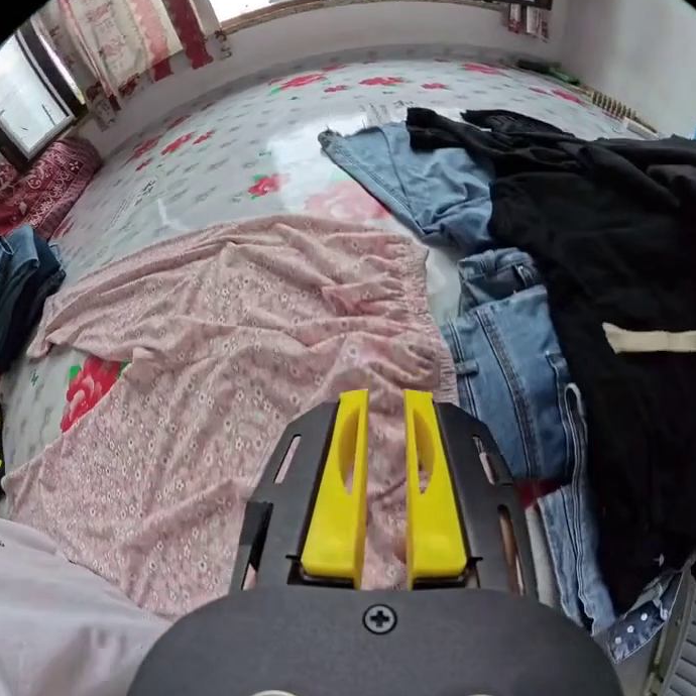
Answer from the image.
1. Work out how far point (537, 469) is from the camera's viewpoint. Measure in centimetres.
17.9 centimetres
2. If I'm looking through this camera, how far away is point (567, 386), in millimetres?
177 millimetres
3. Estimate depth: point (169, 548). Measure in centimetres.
21.8 centimetres
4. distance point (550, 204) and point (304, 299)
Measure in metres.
0.313 metres
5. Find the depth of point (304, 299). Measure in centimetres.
32.1 centimetres
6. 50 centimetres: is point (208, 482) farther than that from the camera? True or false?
false
